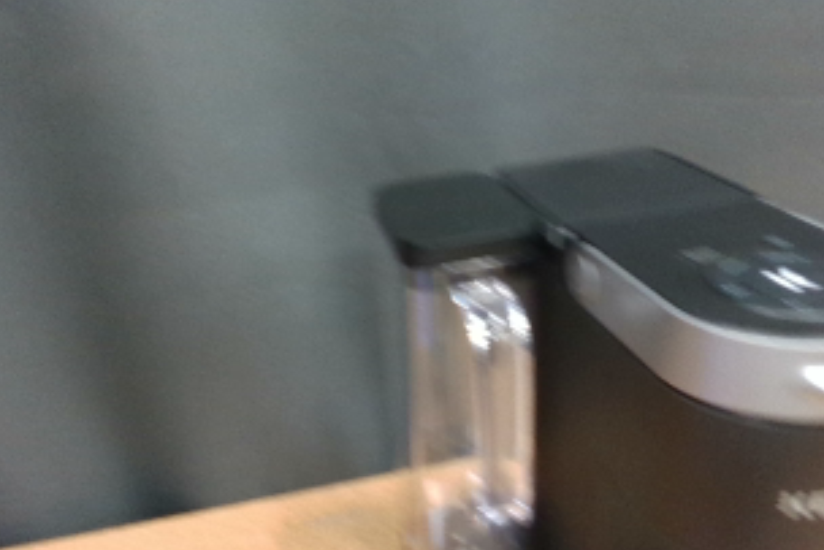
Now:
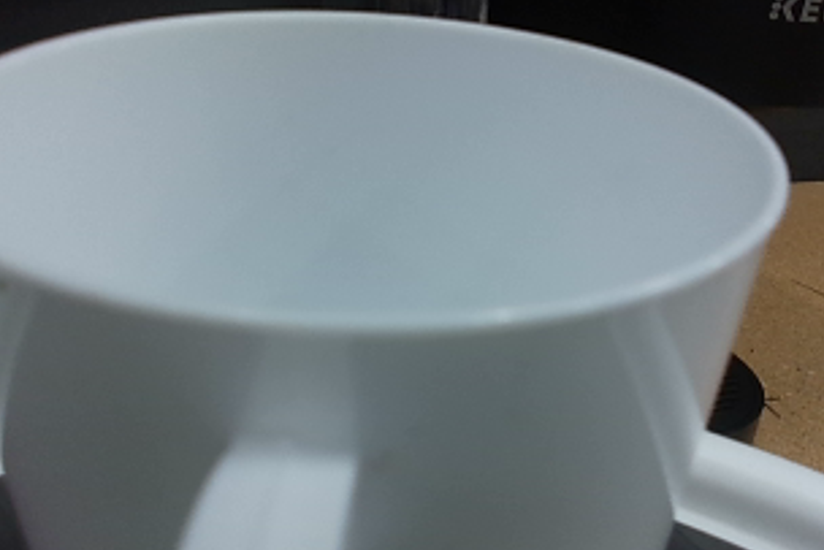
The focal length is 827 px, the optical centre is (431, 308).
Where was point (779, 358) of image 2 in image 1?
out of view
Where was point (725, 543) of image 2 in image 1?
out of view
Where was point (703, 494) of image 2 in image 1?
out of view
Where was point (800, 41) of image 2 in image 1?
out of view
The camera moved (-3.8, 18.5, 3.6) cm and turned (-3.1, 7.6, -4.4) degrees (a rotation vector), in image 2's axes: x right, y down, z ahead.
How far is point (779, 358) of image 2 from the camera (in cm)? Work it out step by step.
Match in image 1: out of view, so can't triangulate
Estimated depth: about 54.8 cm
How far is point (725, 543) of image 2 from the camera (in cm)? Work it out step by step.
Match in image 1: out of view, so can't triangulate
Estimated depth: about 14.2 cm
